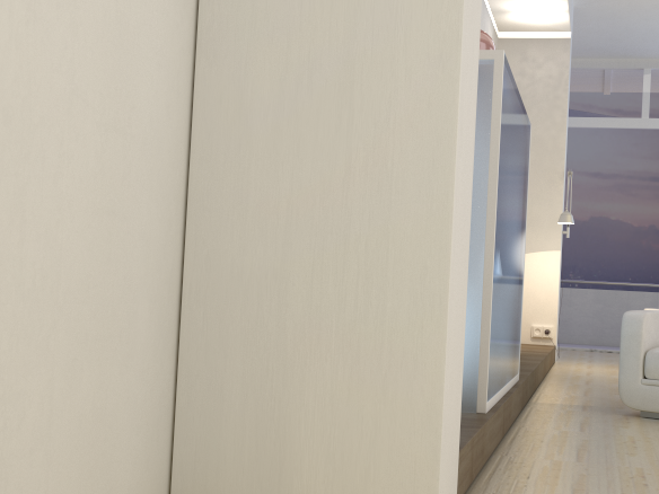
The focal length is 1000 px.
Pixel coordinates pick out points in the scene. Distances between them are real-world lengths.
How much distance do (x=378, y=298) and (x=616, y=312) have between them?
1112 cm

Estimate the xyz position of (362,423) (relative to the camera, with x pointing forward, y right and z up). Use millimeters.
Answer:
(2537, 85, -449)

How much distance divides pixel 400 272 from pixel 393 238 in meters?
0.09

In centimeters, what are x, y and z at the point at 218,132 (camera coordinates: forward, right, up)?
(268, -29, 30)

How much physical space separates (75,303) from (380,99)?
3.06ft

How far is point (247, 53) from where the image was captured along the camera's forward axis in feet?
8.77

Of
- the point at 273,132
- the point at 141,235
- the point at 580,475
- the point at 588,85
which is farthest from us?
the point at 588,85

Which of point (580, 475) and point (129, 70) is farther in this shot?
point (580, 475)

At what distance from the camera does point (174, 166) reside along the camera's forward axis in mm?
2629

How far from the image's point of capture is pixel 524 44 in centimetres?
983

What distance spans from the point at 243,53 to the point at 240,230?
18.5 inches

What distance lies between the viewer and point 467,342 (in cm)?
380

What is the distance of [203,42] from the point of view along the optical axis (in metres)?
2.71

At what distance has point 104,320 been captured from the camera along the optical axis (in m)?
2.30

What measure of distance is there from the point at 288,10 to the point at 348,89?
0.27m

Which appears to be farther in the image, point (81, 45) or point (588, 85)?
point (588, 85)

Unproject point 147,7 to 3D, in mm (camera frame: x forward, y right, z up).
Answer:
(2442, -436, 575)

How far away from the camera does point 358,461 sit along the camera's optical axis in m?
2.53

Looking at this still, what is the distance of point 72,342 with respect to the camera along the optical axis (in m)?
2.16

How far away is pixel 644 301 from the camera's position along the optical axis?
12.9 meters

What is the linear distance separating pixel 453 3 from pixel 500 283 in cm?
180

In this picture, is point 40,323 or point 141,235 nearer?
point 40,323

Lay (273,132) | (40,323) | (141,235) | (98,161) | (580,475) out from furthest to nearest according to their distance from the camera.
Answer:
(580,475) → (273,132) → (141,235) → (98,161) → (40,323)
